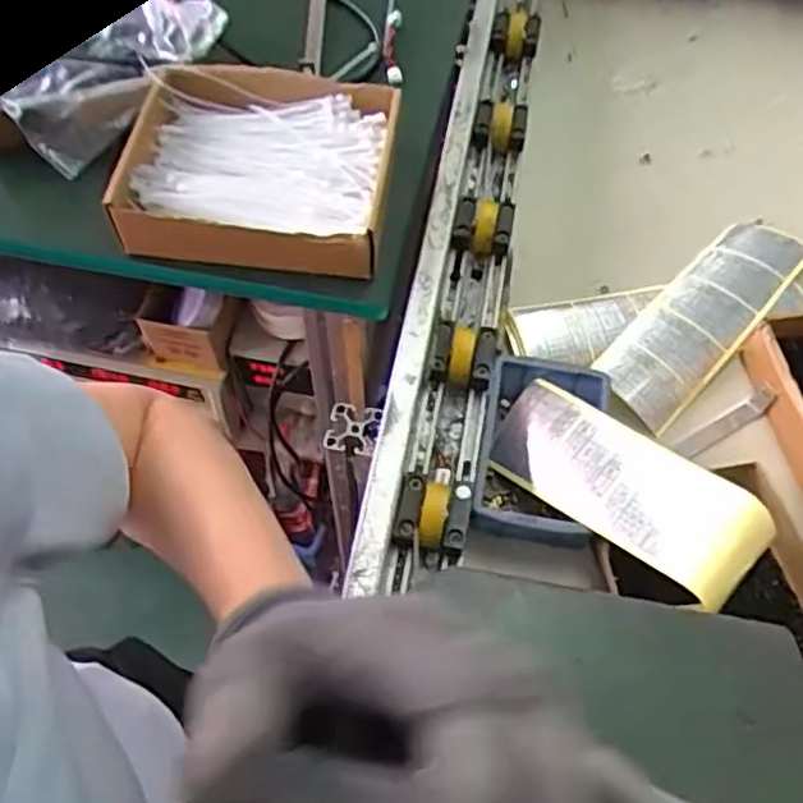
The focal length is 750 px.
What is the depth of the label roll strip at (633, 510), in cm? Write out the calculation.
Edges: (514, 401), (752, 567)
Real size ~ 21.4 cm
Apparent size = sqrt((752 - 514)**2 + (567 - 401)**2) = 290 px
Distance = focal length * real size / apparent size = 750 * 21.4 / 290 = 55.3 cm
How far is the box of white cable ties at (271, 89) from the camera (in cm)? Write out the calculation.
Edges: (118, 155), (386, 188)
Real size ~ 22.8 cm
Apparent size = sqrt((386 - 118)**2 + (188 - 155)**2) = 270 px
Distance = focal length * real size / apparent size = 750 * 22.8 / 270 = 63.3 cm
